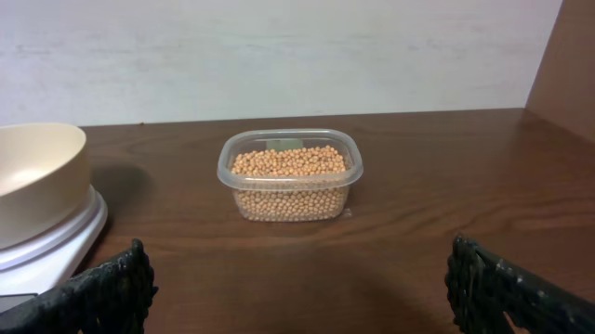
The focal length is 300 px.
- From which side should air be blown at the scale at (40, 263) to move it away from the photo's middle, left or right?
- right
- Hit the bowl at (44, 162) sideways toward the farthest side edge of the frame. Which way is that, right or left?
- right
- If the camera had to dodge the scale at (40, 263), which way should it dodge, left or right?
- right
